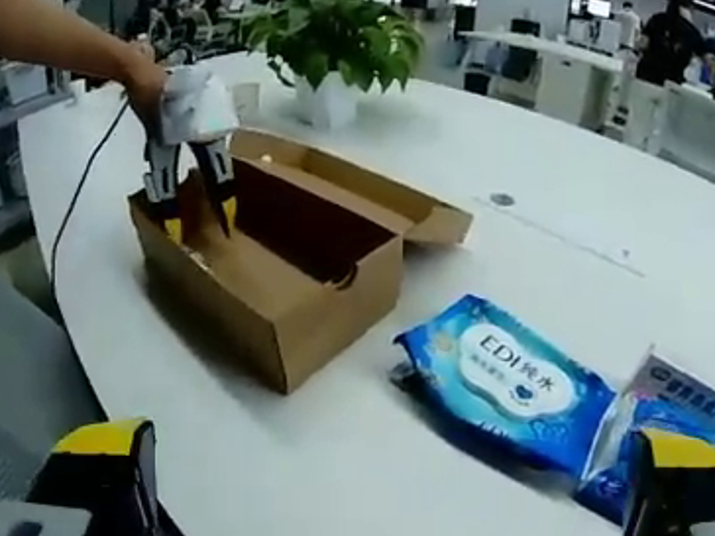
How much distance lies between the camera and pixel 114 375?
343 mm

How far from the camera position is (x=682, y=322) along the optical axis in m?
0.395

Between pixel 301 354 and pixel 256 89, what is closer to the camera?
pixel 301 354

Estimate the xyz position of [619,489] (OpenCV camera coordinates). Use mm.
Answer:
(188, 170, 230)

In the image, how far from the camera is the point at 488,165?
72.6 cm

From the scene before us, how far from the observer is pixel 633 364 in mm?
355

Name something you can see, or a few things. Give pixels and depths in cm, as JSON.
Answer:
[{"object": "white worktop", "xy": [391, 482], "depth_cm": 28.1}]

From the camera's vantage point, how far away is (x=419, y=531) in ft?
0.813

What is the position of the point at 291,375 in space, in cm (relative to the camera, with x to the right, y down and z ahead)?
(-5.4, 8.9, 32.9)

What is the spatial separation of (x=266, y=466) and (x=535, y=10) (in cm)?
584.8

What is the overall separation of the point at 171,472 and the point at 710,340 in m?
0.583

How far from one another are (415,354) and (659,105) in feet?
9.144

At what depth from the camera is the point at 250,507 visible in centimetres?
26.0

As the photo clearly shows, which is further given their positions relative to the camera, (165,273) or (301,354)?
(165,273)

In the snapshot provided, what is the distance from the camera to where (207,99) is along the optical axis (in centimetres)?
34.2

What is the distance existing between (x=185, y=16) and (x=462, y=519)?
6.470 m

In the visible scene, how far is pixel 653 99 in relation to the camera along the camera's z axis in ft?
6.711

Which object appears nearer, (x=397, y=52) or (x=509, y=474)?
(x=509, y=474)
